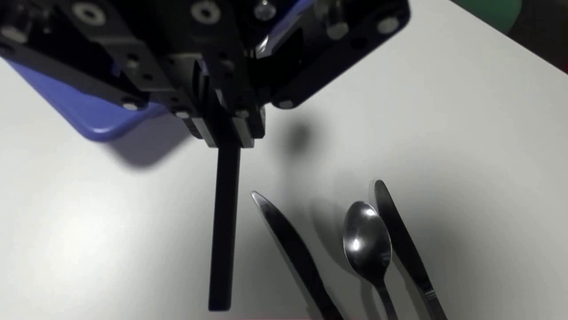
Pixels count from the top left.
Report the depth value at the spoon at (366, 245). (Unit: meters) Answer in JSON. {"result_m": 0.239}
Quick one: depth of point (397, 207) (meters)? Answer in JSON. {"result_m": 0.274}
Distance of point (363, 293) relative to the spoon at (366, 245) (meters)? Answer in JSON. {"result_m": 0.037}
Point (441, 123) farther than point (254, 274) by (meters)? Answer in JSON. {"result_m": 0.091}
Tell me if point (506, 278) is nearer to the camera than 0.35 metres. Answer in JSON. {"result": true}
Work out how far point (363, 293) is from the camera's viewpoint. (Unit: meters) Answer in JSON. {"result_m": 0.238}
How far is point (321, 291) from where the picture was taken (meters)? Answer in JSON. {"result_m": 0.233}
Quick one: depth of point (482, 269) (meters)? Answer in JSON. {"result_m": 0.258}
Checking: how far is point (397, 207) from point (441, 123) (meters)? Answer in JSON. {"result_m": 0.116}
